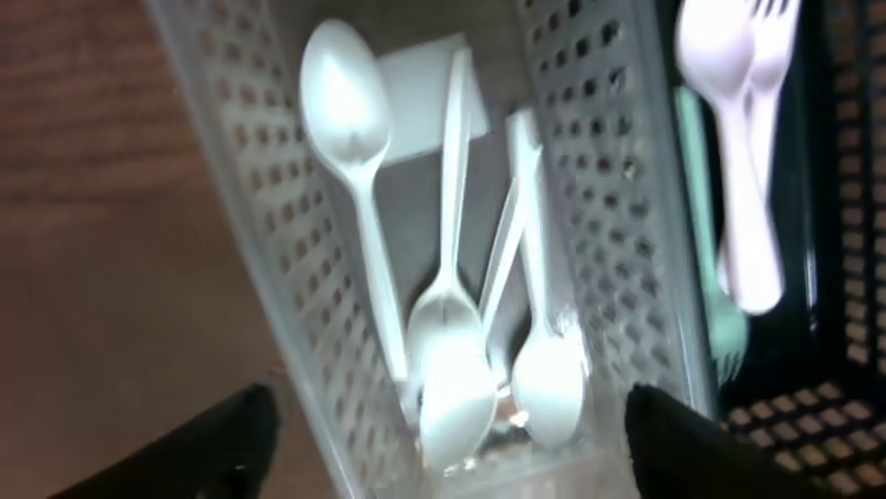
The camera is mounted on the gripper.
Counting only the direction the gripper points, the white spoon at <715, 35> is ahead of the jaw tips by 0.146 m.
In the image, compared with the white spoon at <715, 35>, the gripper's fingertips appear lower.
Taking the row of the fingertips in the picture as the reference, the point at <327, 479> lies below it.
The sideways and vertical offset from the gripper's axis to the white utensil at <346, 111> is 0.041 m left and 0.042 m up.
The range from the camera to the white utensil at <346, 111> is 0.186 m.
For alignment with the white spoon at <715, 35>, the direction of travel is right.
